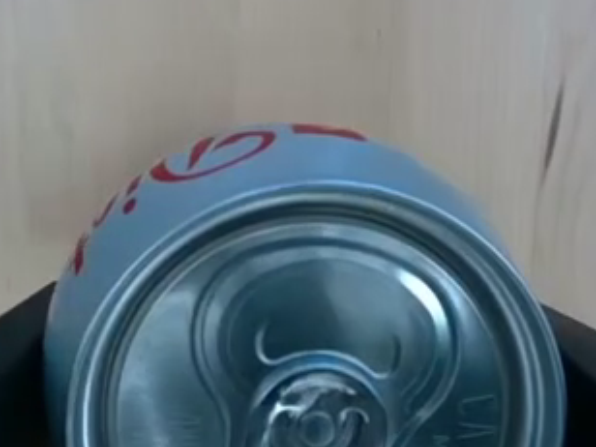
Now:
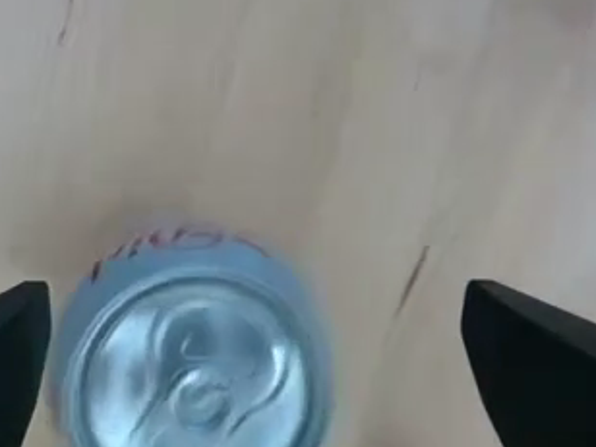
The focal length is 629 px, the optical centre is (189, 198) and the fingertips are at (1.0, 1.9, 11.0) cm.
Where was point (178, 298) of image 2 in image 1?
[229, 257]
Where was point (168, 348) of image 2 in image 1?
[232, 351]
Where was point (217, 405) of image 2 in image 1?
[349, 428]
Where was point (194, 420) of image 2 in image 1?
out of view
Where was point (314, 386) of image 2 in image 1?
[511, 349]
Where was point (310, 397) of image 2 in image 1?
[511, 372]
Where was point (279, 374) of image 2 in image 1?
[449, 342]
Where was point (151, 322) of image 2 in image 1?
[190, 313]
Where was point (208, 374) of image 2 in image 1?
[316, 382]
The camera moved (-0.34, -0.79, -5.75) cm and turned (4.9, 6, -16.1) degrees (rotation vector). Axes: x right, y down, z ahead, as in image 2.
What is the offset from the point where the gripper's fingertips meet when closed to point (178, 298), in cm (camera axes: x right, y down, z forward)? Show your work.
Match in image 1: (229, 257)
Lens distortion: small
Without the rotation = (229, 257) rotated by (-4.9, -6, 16.1) degrees = (138, 311)
Disparity in x = 138 - 178 = -40 px
Pixels from centre = 138 - 189 = -51 px
Depth = (focal length * move right - pixels from centre * move ahead) / disparity = (629 * (-0.34) - (-51) * (-5.75)) / (-40) = (-213.86 - 293.25) / (-40) = -507.11 / (-40) = 12.7 cm
Right of the camera = (x - centre x) * depth / focal length = (178 - 189) * 12.7 / 629 = -0.2 cm
Down from the camera = (y - centre y) * depth / focal length = (298 - 198) * 12.7 / 629 = 2.0 cm
Offset = (right, down, depth) - fingertips = (-0.2, 2.0, 12.7) - (1.0, 1.9, 11.0) = (-1.2, 0.1, 1.7) cm
Would closing now pinch that exact spot? no
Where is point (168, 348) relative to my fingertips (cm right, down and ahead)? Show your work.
Match in image 1: (232, 351)
Lens distortion: small
Without the rotation = (232, 351) rotated by (-4.9, -6, 16.1) degrees = (114, 406)
Disparity in y = 406 - 348 = 58 px
Pixels from centre = 406 - 198 = 208 px
Depth = (focal length * move down - pixels from centre * move ahead) / disparity = (629 * (-0.79) - 208 * (-5.75)) / 58 = (-496.91 - (-1196)) / 58 = 699.09 / 58 = 12.1 cm
Right of the camera = (x - centre x) * depth / focal length = (168 - 189) * 12.1 / 629 = -0.4 cm
Down from the camera = (y - centre y) * depth / focal length = (348 - 198) * 12.1 / 629 = 2.9 cm
Offset = (right, down, depth) - fingertips = (-0.4, 2.9, 12.1) - (1.0, 1.9, 11.0) = (-1.4, 1.0, 1.1) cm
Would closing now pinch that exact spot? maybe
